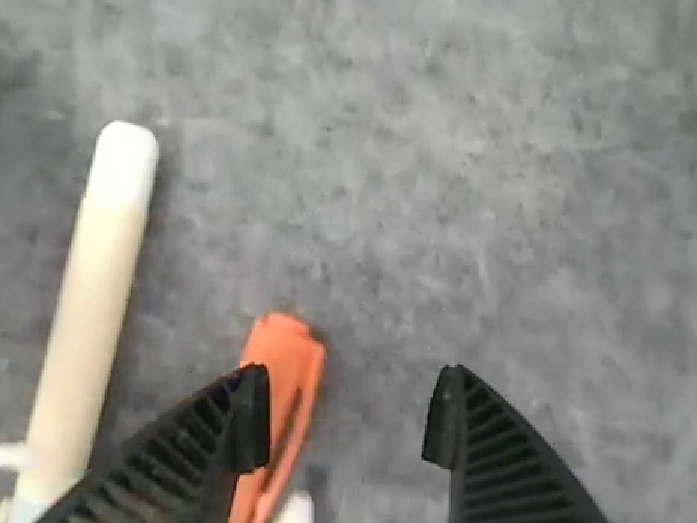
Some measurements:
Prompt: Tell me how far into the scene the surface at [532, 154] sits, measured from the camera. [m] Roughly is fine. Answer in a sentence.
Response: The camera is separated from the surface at [532, 154] by 0.14 metres.

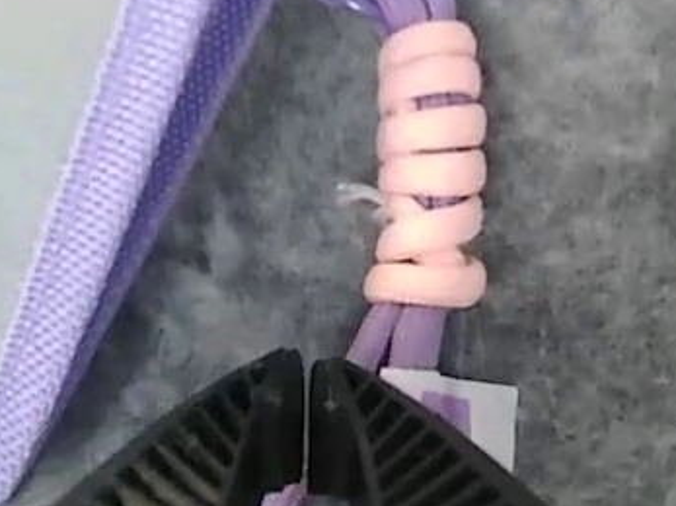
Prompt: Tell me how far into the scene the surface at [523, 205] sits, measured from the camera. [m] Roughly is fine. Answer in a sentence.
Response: The camera is separated from the surface at [523, 205] by 0.14 metres.

